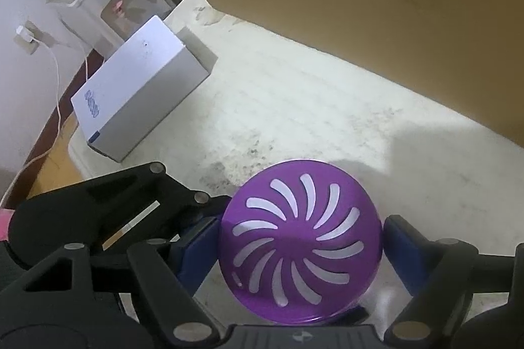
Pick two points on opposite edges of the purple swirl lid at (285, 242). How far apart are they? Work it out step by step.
Actual size ≈ 5.4 cm
Opposite edges: (219, 242), (381, 242)
Apparent size = 381 - 219 = 162 px
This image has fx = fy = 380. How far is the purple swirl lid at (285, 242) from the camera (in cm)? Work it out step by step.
Depth = focal length * actual size / apparent size = 380 * 5.4 / 162 = 12.7 cm
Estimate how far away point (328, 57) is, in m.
0.245
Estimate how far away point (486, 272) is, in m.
0.078
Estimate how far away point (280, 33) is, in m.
0.264
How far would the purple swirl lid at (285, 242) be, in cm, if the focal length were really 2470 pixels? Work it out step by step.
Depth = focal length * actual size / apparent size = 2470 * 5.4 / 162 = 82.3 cm
